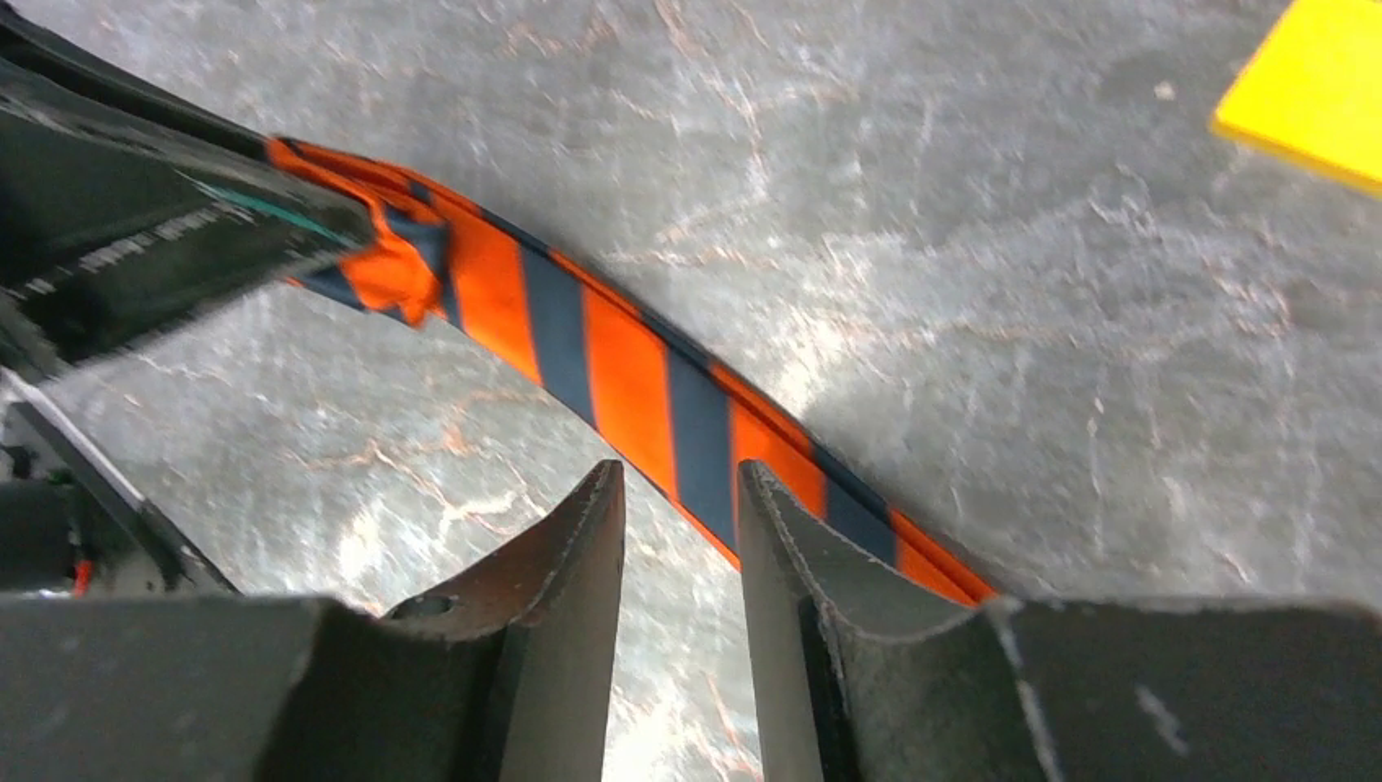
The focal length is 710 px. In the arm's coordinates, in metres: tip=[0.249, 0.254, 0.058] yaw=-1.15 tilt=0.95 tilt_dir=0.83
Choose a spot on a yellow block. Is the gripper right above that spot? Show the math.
Yellow block: at (1302, 101)
Where the gripper would land: (769, 447)
Error right in the picture ≈ 0.108 m
Error up in the picture ≈ 0.070 m
Picture right, in the arm's axes = (cos(yaw), sin(yaw)) = (cos(-1.15), sin(-1.15)) = (0.408, -0.913)
Picture up, in the arm's axes = (-sin(yaw), cos(yaw)) = (0.913, 0.408)
Move = error right × picture right + error up × picture up = 0.108 × (0.408, -0.913) + 0.070 × (0.913, 0.408) = (0.108, -0.070) m
New position = tip + move = (0.249, 0.254) + (0.108, -0.070) = (0.357, 0.184) m
Distance to move = √(0.108² + (-0.070)²) = 0.129 m
Lined up (within 0.02 m)? 0.129 ≥ 0.02, so no
